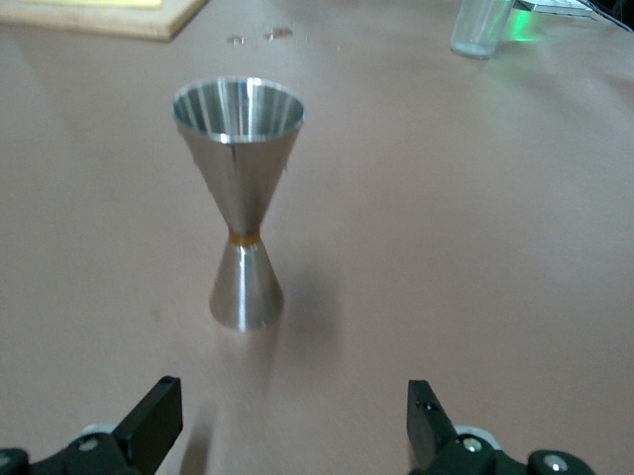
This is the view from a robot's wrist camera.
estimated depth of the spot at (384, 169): 33 centimeters
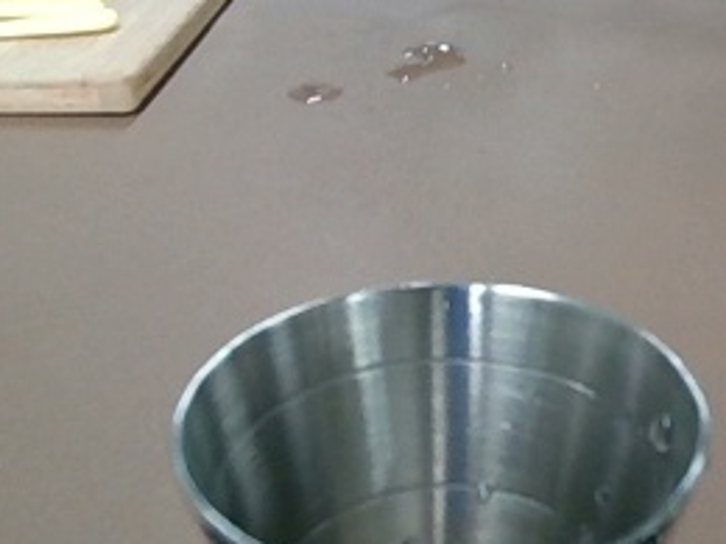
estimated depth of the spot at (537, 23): 66 centimeters
